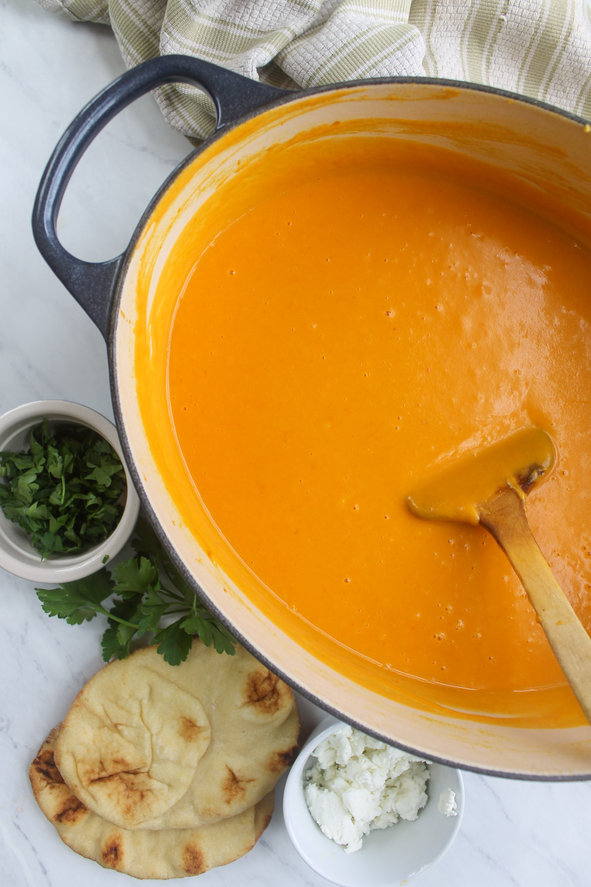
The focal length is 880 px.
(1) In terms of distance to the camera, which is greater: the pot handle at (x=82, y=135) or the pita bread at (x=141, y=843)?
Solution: the pita bread
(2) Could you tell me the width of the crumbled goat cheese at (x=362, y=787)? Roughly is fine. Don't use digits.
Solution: six centimetres
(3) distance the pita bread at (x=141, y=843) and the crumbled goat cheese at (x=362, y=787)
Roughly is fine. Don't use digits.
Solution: twelve centimetres
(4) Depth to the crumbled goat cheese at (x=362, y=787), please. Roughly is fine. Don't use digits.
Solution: forty-five centimetres
